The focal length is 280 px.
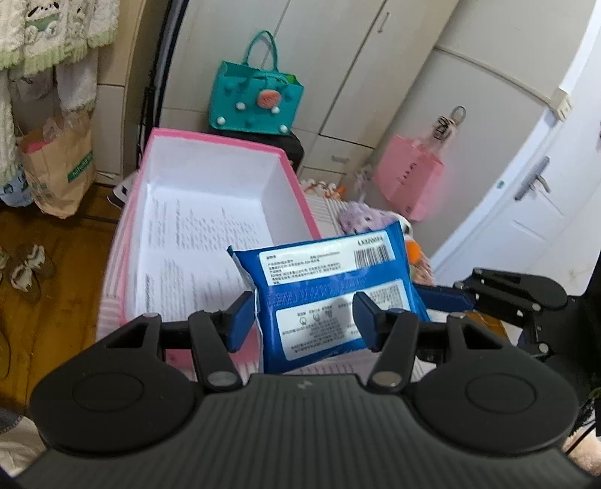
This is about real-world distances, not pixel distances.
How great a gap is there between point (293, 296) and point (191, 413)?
0.354 ft

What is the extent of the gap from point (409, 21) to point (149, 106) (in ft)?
3.899

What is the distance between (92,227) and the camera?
0.976 metres

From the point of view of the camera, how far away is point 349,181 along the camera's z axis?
144.2 cm

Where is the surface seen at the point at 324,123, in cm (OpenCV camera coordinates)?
(9.8, -48.5, 119.7)

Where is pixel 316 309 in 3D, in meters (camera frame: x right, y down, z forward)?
(0.008, 0.044, 0.153)

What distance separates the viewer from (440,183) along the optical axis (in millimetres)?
1014

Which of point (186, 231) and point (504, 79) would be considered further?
point (504, 79)

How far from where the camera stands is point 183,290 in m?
0.311

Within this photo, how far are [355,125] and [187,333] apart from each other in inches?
51.82

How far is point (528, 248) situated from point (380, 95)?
112.9cm

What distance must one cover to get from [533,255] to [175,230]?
5.837 feet

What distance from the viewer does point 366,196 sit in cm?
140.8

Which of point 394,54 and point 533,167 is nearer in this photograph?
point 533,167

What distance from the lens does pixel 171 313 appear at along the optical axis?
28.4 cm

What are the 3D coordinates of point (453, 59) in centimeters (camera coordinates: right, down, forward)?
(67.1, -76.3, 93.9)

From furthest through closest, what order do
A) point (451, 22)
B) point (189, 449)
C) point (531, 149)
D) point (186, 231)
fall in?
1. point (451, 22)
2. point (531, 149)
3. point (186, 231)
4. point (189, 449)

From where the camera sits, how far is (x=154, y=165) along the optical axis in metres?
0.372

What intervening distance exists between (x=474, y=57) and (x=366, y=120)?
61.3cm

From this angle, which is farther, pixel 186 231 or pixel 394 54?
pixel 394 54

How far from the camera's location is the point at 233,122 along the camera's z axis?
34.55 inches

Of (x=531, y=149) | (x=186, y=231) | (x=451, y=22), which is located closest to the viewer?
(x=186, y=231)

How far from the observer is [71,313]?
710 mm
